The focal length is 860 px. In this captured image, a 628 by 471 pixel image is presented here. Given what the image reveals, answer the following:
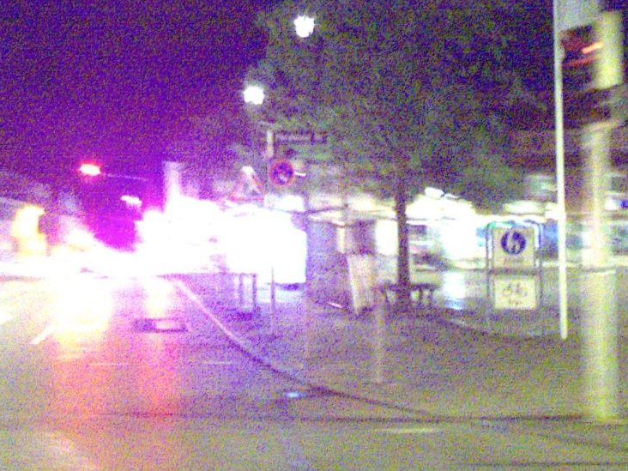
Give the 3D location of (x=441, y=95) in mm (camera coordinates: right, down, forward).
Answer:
(2059, -2287, 15089)

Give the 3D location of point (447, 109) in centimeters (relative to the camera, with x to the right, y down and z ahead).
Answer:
(214, -205, 1498)

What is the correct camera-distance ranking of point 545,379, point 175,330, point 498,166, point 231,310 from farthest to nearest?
point 498,166 > point 231,310 > point 175,330 > point 545,379

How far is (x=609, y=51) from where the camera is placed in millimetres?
7260

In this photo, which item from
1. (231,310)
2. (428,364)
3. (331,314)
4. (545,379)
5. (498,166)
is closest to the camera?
(545,379)

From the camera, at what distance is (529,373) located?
9.42 metres

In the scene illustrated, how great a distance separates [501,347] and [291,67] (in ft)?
22.9

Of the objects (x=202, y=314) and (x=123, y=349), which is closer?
(x=123, y=349)

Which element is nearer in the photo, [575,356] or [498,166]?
[575,356]

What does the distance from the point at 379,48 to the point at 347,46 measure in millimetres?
2138

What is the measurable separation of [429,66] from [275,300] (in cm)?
697

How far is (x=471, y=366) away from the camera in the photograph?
9.82 metres

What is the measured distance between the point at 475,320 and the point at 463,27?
517 centimetres

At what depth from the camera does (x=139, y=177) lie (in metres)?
51.1

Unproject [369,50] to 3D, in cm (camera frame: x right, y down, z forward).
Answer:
(84, -293, 1431)

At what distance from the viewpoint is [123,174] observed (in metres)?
50.8

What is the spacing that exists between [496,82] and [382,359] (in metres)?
7.61

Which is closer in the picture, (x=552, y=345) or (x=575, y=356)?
(x=575, y=356)

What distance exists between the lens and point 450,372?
9545 millimetres

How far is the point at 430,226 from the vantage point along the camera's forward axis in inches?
2208

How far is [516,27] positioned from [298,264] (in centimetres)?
1228

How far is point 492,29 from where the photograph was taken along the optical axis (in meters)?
16.9

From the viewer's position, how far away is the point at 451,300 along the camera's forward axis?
18687mm
